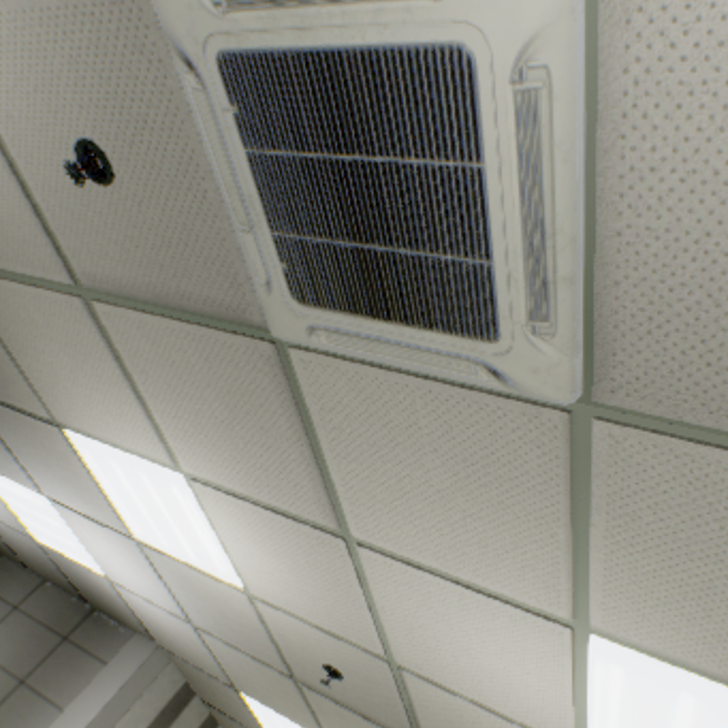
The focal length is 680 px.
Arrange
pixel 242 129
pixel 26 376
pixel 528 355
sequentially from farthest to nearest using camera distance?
pixel 26 376, pixel 242 129, pixel 528 355

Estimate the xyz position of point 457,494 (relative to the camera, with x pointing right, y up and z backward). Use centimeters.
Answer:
(31, -43, -216)

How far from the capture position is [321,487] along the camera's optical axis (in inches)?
104

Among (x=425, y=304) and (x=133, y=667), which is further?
(x=133, y=667)

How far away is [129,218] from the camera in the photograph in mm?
2294

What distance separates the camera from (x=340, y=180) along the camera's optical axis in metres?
1.61

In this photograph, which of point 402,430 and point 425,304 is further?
point 402,430

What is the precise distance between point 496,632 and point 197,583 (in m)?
2.39

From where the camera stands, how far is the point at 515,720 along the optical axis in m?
2.97

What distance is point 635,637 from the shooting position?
2071 millimetres

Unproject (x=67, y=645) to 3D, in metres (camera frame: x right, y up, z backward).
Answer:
(-2.76, -2.67, -6.36)

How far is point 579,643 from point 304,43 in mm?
2040

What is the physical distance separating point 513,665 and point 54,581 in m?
5.75

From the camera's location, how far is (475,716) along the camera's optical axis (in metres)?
3.17

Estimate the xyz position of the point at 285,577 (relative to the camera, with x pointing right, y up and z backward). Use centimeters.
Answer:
(-39, -110, -343)

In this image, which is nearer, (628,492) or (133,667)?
(628,492)

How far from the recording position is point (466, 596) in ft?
8.27

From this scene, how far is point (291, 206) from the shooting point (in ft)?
5.75

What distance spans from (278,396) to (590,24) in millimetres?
1562

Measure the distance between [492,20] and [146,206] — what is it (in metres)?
1.32

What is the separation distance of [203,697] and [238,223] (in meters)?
6.01

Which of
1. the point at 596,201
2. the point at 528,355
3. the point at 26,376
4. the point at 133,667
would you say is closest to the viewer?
the point at 596,201

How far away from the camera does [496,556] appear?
225 centimetres
